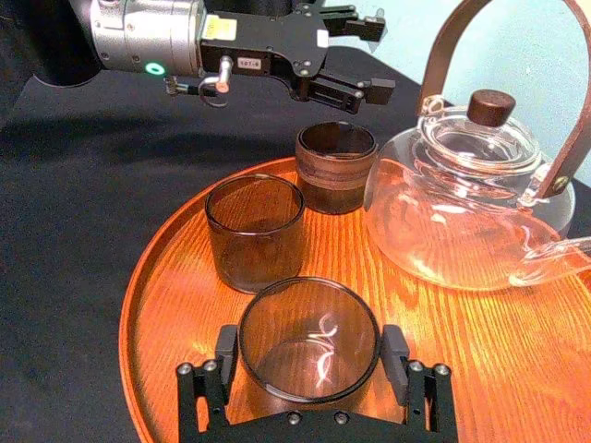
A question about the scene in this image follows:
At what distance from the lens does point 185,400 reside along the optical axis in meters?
0.141

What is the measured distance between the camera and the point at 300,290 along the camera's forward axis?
0.188m

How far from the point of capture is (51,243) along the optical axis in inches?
11.75

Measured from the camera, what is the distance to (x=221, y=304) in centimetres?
24.9

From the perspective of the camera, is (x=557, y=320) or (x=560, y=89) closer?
(x=557, y=320)

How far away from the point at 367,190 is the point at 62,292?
237mm

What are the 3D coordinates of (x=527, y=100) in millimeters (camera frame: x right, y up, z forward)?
(274, 152, 430)

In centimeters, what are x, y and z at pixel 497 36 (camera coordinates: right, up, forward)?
(24.9, 23.9, 45.0)

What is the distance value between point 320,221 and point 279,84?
35.7cm

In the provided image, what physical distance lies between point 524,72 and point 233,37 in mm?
353

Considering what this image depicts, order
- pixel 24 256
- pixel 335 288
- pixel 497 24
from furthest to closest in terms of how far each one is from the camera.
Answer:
pixel 497 24, pixel 24 256, pixel 335 288

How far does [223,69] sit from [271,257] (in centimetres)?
14.7

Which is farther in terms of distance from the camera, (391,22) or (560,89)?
(391,22)

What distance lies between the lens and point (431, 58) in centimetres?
26.1

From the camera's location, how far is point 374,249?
294 mm

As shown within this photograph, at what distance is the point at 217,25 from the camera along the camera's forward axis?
11.04 inches

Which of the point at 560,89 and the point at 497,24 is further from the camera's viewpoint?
the point at 497,24

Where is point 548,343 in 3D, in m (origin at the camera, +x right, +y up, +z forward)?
(0.160, -0.074, 0.229)

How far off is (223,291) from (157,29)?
0.195 metres

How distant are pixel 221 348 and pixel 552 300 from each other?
23.4cm

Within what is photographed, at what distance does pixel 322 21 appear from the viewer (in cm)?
29.4

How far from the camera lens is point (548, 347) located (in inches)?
8.92

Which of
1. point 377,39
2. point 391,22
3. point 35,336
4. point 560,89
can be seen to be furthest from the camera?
point 391,22
